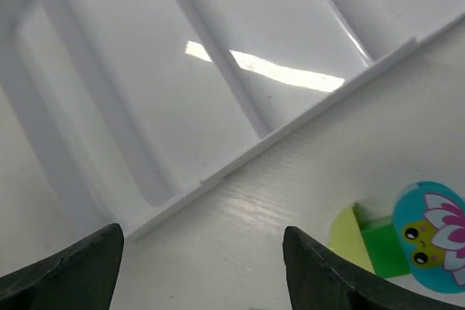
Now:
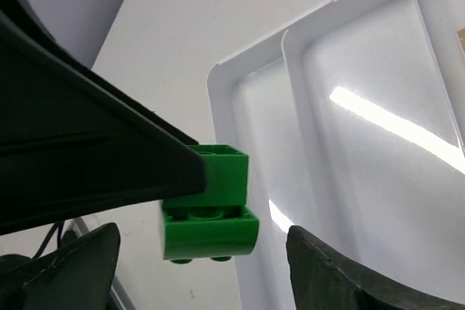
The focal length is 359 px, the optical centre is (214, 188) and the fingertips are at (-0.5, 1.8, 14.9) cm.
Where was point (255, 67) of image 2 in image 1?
[21, 5]
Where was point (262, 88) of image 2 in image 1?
[33, 27]
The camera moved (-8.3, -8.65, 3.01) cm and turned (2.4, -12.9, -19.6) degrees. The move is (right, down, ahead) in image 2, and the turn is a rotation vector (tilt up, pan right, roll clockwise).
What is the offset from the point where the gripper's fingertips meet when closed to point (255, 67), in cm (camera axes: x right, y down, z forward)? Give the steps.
Match in image 1: (21, 5)
Lens distortion: small
With the camera's turn undone = (21, 5) rotated by (-2.4, 12.9, 19.6) degrees = (178, -1)
Shift in x = 178 - 255 = -77 px
Pixels from centre = 178 - 214 = -36 px
Depth = (focal length × move right - pixels from centre × move ahead) / shift = (359 × (-8.3) - (-36) × 3.01) / (-77) = (-2979.7 - (-108.36)) / (-77) = -2871.34 / (-77) = 37.3 cm
Right of the camera = (x - centre x) × depth / focal length = (255 - 214) × 37.3 / 359 = 4.3 cm
Down from the camera = (y - centre y) × depth / focal length = (67 - 188) × 37.3 / 359 = -12.6 cm
From the fingertips = (right, down, depth) - fingertips = (4.3, -12.6, 37.3) - (-0.5, 1.8, 14.9) = (4.8, -14.4, 22.4) cm
Between the fingers? no
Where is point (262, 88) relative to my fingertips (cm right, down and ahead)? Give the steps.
Match in image 1: (33, 27)
Lens distortion: small
With the camera's turn undone = (33, 27) rotated by (-2.4, 12.9, 19.6) degrees = (181, 20)
Shift in x = 181 - 262 = -81 px
Pixels from centre = 181 - 214 = -33 px
Depth = (focal length × move right - pixels from centre × move ahead) / shift = (359 × (-8.3) - (-33) × 3.01) / (-81) = (-2979.7 - (-99.33)) / (-81) = -2880.37 / (-81) = 35.6 cm
Right of the camera = (x - centre x) × depth / focal length = (262 - 214) × 35.6 / 359 = 4.8 cm
Down from the camera = (y - centre y) × depth / focal length = (88 - 188) × 35.6 / 359 = -9.9 cm
From the fingertips = (right, down, depth) - fingertips = (4.8, -9.9, 35.6) - (-0.5, 1.8, 14.9) = (5.3, -11.7, 20.7) cm
Between the fingers? no
